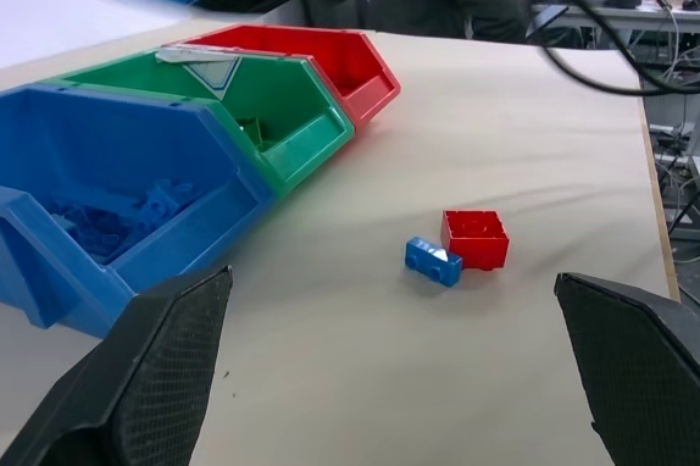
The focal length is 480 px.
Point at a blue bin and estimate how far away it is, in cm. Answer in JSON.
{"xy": [53, 146], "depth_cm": 30.4}
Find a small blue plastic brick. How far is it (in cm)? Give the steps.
Position in the image: (427, 259)
Edge pixels: (407, 248), (459, 274)
Span in the image = √((459 − 407)² + (274 − 248)²) = 58 px
Real span ≈ 3.1 cm
Depth = focal length × real span / span in the image = 480 × 3.1 / 58 = 25.7 cm
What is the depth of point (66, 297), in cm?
20.4
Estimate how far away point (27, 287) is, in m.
0.195
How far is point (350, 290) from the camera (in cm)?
24.7
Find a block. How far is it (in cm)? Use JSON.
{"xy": [473, 236], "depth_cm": 26.0}
